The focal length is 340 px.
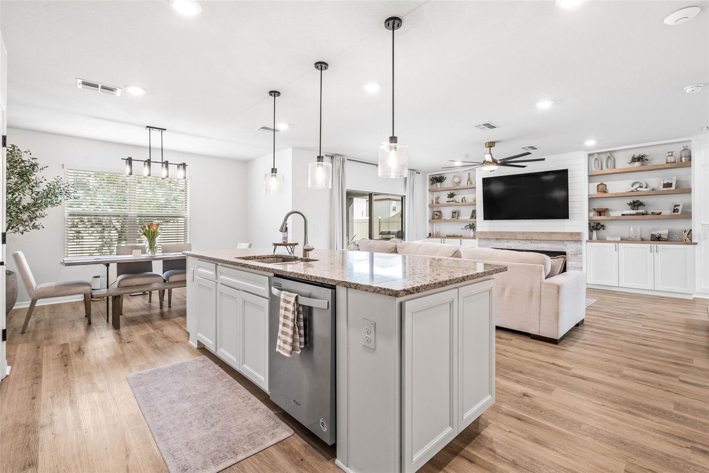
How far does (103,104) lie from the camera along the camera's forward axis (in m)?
3.86

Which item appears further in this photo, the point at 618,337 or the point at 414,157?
the point at 414,157

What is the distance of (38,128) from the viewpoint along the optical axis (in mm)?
4793

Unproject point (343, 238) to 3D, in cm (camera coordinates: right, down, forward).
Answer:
(-22, 5, 675)

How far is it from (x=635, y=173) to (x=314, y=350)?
6.89 metres

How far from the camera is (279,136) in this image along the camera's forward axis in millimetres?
5270

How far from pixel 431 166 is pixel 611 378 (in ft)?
19.6

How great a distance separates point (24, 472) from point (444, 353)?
6.79ft

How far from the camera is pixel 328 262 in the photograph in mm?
2398

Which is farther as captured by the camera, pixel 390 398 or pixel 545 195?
pixel 545 195

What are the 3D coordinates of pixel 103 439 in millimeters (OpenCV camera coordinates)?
(-1388, 1119, 1877)

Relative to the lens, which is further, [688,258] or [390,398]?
[688,258]

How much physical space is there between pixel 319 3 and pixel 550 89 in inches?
101

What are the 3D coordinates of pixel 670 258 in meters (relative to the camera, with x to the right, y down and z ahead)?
(4.99, 0.35, 5.38)

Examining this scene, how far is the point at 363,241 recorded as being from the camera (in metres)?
5.12

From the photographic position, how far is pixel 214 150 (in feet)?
20.4

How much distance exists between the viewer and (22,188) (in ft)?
13.4

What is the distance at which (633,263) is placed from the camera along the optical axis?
18.7ft

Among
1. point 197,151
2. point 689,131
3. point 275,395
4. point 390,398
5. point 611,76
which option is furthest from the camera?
point 197,151

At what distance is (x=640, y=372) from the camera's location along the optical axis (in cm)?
270

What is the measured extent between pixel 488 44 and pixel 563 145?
4.18 metres

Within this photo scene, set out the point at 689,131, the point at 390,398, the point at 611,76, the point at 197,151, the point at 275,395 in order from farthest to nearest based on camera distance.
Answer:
1. the point at 197,151
2. the point at 689,131
3. the point at 611,76
4. the point at 275,395
5. the point at 390,398

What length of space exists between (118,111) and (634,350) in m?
6.07
